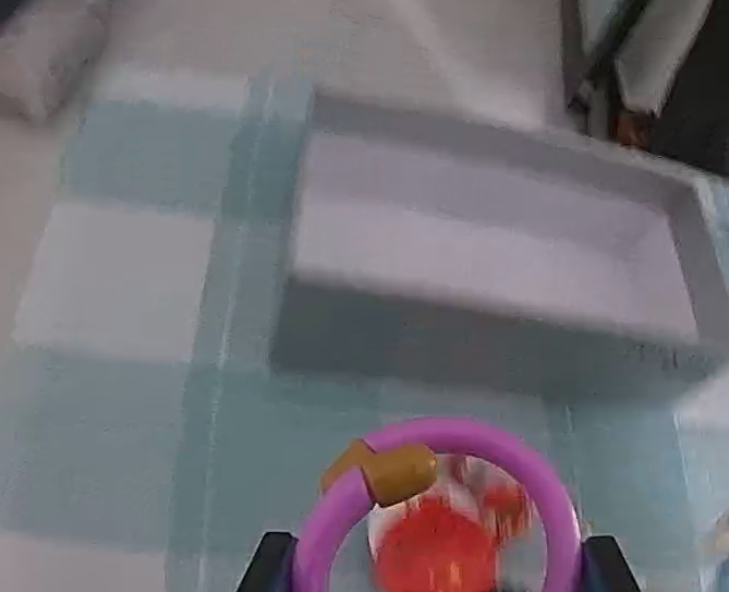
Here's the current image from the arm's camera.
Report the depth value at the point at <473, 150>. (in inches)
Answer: The depth is 11.2 inches.
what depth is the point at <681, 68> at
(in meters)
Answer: Looks like 0.655 meters.
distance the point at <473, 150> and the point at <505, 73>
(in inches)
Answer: I get 39.1 inches.
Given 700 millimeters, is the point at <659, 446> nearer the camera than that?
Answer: yes
